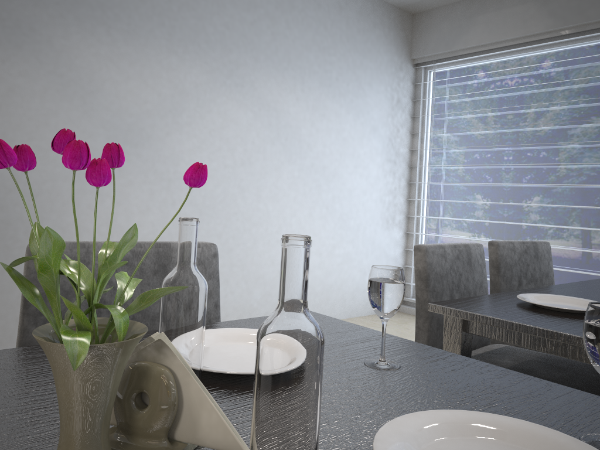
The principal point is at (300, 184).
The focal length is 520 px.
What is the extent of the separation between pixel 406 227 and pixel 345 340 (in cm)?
362

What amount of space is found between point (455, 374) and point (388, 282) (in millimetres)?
157

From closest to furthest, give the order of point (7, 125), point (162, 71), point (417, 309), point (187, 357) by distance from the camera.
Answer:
point (187, 357) → point (417, 309) → point (7, 125) → point (162, 71)

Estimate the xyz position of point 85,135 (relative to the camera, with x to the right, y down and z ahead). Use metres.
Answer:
(-1.09, -0.25, 2.63)

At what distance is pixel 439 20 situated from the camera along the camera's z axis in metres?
4.18

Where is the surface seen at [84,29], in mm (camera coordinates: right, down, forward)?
(-1091, -784, 2616)

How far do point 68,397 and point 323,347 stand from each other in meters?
0.20

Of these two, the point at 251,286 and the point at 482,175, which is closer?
the point at 251,286

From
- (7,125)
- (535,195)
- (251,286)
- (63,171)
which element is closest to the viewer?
(7,125)

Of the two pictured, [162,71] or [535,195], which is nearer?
[162,71]

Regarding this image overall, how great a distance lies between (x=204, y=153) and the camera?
3084 mm

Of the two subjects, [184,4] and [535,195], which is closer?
[184,4]

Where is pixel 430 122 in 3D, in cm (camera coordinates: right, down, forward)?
(111, -52, 438)

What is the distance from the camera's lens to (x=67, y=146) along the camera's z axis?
14.8 inches

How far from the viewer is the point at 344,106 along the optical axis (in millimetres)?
3863

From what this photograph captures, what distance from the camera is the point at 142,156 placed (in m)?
2.83

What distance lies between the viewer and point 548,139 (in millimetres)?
3627

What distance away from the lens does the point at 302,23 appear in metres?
3.57

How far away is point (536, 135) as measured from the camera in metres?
3.70

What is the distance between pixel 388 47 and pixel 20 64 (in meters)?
2.73

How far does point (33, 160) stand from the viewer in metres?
0.42

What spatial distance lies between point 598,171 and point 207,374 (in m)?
3.43

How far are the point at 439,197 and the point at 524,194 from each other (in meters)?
0.71
